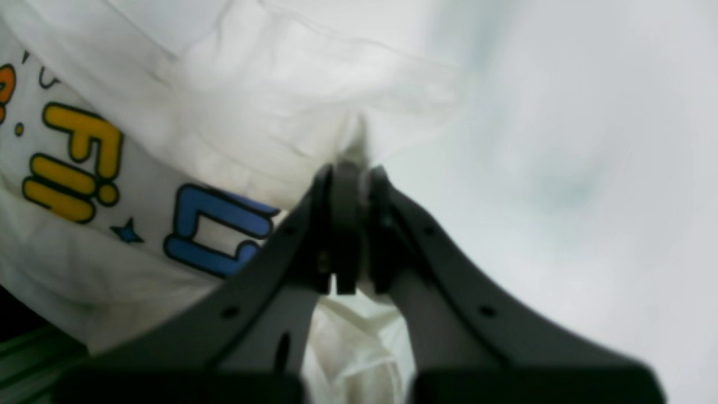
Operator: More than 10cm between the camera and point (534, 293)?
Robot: Yes.
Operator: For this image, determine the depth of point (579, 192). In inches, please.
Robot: That's 8.4in.
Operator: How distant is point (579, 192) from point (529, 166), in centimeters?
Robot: It comes to 3.9cm.
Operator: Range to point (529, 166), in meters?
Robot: It's about 0.213m away.
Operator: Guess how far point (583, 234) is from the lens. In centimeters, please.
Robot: Estimated at 21.3cm.
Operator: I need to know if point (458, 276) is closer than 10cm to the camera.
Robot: Yes.
